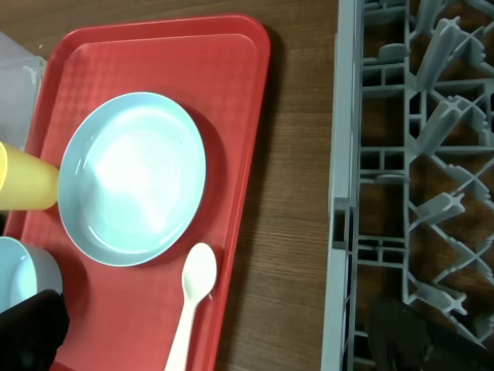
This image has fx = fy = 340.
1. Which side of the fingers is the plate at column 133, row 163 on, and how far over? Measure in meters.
left: 0.09
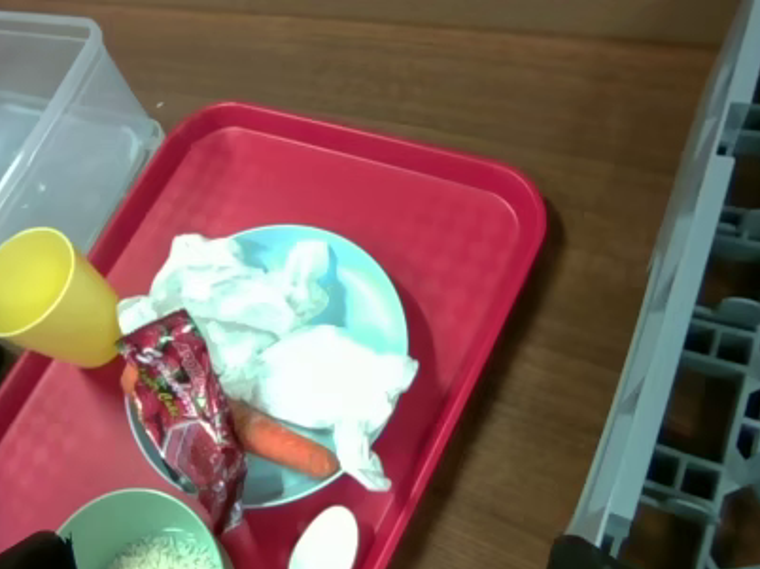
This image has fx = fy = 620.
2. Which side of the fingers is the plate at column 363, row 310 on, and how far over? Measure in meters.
right: 0.03
